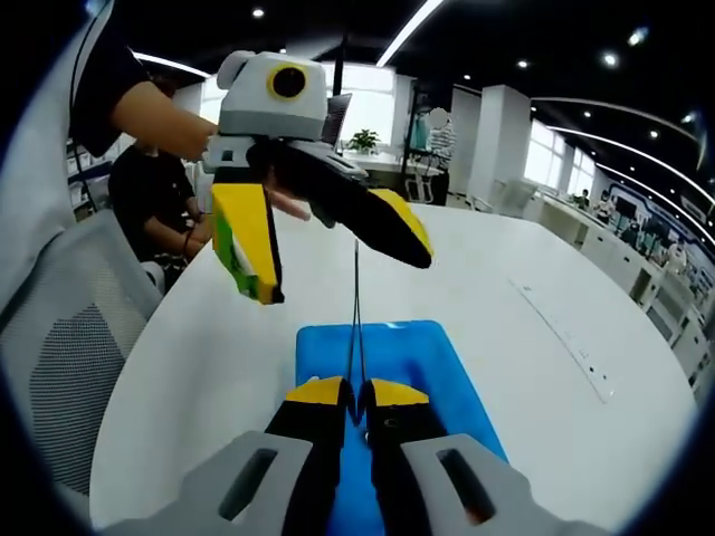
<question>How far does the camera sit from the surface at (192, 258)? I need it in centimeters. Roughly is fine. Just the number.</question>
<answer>62</answer>
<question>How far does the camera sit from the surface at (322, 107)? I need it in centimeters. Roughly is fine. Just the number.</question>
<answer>14</answer>
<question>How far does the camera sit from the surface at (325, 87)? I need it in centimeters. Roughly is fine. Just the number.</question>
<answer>13</answer>
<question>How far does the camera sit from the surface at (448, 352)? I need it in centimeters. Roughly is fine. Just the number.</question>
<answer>17</answer>
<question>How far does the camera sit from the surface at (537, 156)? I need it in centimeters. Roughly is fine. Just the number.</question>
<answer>353</answer>
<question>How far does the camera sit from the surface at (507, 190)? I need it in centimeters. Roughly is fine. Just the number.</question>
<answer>187</answer>
